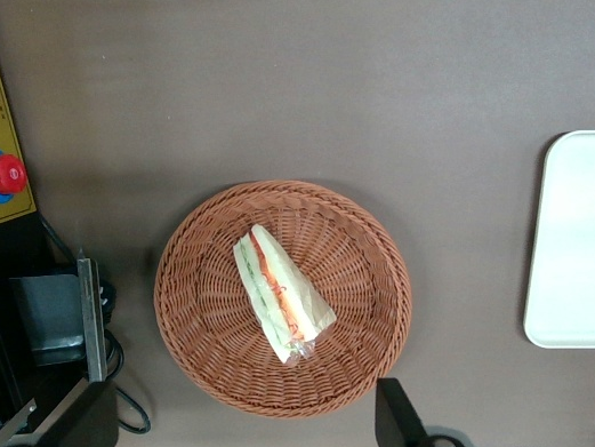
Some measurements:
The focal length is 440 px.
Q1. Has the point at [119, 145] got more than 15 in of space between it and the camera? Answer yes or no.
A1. yes

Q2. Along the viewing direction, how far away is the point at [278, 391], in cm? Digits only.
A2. 55.4

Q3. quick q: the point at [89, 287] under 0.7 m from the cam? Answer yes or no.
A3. yes

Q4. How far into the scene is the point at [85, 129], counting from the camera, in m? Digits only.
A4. 0.521

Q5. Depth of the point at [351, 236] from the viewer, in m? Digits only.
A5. 0.516

